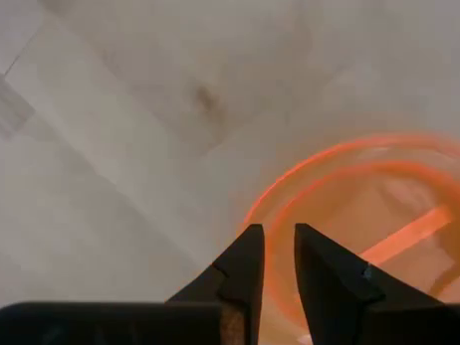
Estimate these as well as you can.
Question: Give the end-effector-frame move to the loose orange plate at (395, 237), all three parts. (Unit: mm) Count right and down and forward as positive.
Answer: 71, 34, 57

